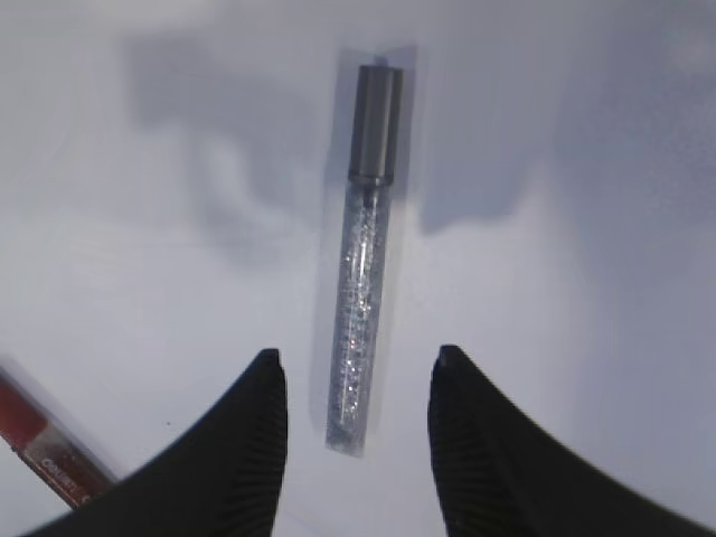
What depth would a depth sensor at the camera report for the silver glitter glue tube located at (371, 172)?
=> 16.4 cm
In the gripper frame, how far must I translate up or down so I'm aligned with the silver glitter glue tube located at (371, 172)?
=> Up: 2.6 cm
My fingers vs the silver glitter glue tube located at (371, 172): how far apart, left to right?
=> Right: 0.6 cm
